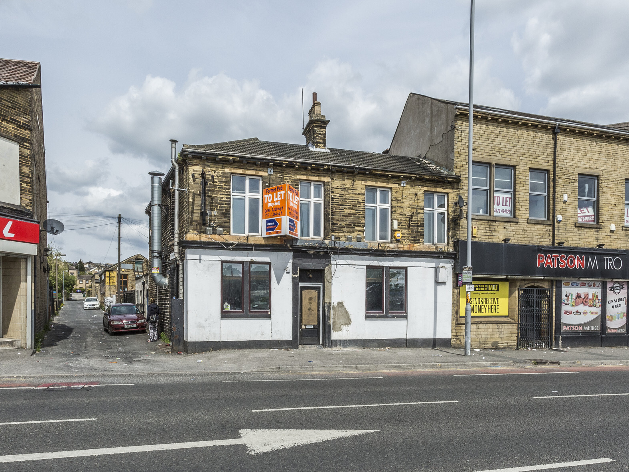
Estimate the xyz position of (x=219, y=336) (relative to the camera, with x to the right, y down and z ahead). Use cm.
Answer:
(-311, 331, 1618)

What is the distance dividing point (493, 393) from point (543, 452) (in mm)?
3937

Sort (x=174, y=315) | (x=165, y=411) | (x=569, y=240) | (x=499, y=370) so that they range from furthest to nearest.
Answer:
(x=569, y=240) → (x=174, y=315) → (x=499, y=370) → (x=165, y=411)

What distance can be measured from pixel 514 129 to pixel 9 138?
58.8ft

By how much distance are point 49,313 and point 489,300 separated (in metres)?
26.7

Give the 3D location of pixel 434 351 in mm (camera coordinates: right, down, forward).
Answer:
(4251, 4065, 16783)

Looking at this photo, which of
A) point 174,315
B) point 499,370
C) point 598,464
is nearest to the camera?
point 598,464

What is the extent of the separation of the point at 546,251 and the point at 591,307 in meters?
3.39

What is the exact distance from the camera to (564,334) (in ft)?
62.1

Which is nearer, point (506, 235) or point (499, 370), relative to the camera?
point (499, 370)

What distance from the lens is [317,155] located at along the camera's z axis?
60.5ft

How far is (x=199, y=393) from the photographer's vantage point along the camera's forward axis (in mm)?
9480

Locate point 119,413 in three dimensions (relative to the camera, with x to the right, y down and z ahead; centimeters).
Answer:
(-302, 275, 777)

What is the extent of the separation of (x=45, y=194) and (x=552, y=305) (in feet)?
94.8

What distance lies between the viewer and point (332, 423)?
278 inches

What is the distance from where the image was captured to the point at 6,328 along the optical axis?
1646 cm

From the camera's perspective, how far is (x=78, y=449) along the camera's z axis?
5924mm

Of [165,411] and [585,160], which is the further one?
[585,160]

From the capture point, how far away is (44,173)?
29822mm

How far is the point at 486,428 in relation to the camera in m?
6.83

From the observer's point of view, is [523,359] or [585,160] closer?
[523,359]

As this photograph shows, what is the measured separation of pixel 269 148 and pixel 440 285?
27.1ft

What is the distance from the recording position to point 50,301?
36882 mm
